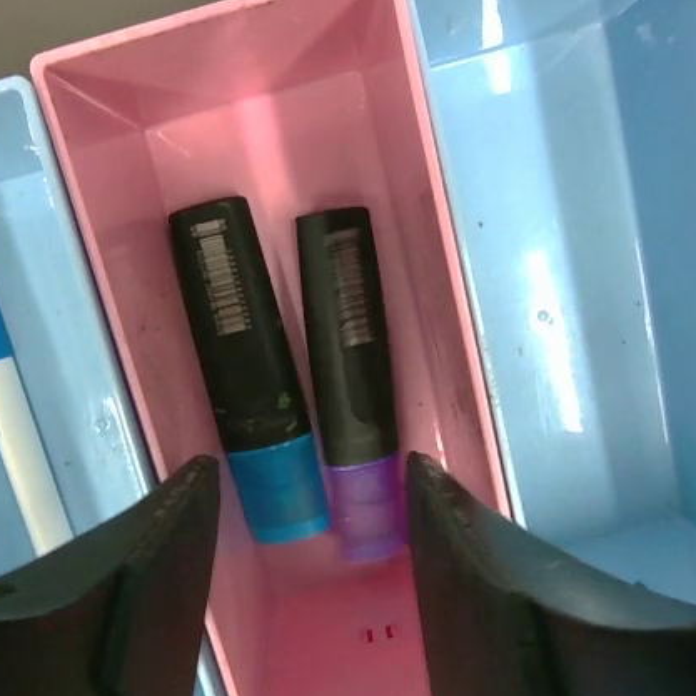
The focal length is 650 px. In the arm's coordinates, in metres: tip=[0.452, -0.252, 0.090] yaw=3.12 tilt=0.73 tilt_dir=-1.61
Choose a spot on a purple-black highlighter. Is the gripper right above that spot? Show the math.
Purple-black highlighter: at (336, 242)
Going straight down, the gripper lands at: (309, 425)
Offset right in the picture ≈ 0.008 m
Offset up in the picture ≈ 0.054 m
Picture right, in the arm's axes = (cos(yaw), sin(yaw)) = (cos(3.12), sin(3.12)) = (-1.000, 0.022)
Picture up, in the arm's axes = (-sin(yaw), cos(yaw)) = (-0.022, -1.000)
Move = offset right · picture right + offset up · picture up = 0.008 · (-1.000, 0.022) + 0.054 · (-0.022, -1.000) = (-0.009, -0.054) m
Goal = tip + move = (0.452, -0.252) + (-0.009, -0.054) = (0.443, -0.306) m
Distance to move = √((-0.009)² + (-0.054)²) = 0.055 m
Lined up (within 0.02 m)? 0.055 ≥ 0.02, so no
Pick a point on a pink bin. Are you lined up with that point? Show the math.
Pink bin: at (276, 95)
Going straight down, the gripper lands at: (309, 425)
Offset right in the picture ≈ -0.009 m
Offset up in the picture ≈ 0.097 m
Picture right, in the arm's axes = (cos(yaw), sin(yaw)) = (cos(3.12), sin(3.12)) = (-1.000, 0.022)
Picture up, in the arm's axes = (-sin(yaw), cos(yaw)) = (-0.022, -1.000)
Move = offset right · picture right + offset up · picture up = -0.009 · (-1.000, 0.022) + 0.097 · (-0.022, -1.000) = (0.007, -0.097) m
Goal = tip + move = (0.452, -0.252) + (0.007, -0.097) = (0.459, -0.349) m
Distance to move = √(0.007² + (-0.097)²) = 0.097 m
Lined up (within 0.02 m)? 0.097 ≥ 0.02, so no
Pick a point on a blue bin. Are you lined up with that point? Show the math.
Blue bin: at (625, 141)
Going straight down, the gripper lands at: (309, 425)
Offset right in the picture ≈ 0.095 m
Offset up in the picture ≈ 0.084 m
Picture right, in the arm's axes = (cos(yaw), sin(yaw)) = (cos(3.12), sin(3.12)) = (-1.000, 0.022)
Picture up, in the arm's axes = (-sin(yaw), cos(yaw)) = (-0.022, -1.000)
Move = offset right · picture right + offset up · picture up = 0.095 · (-1.000, 0.022) + 0.084 · (-0.022, -1.000) = (-0.097, -0.082) m
Goal = tip + move = (0.452, -0.252) + (-0.097, -0.082) = (0.355, -0.334) m
Distance to move = √((-0.097)² + (-0.082)²) = 0.127 m
Lined up (within 0.02 m)? 0.127 ≥ 0.02, so no
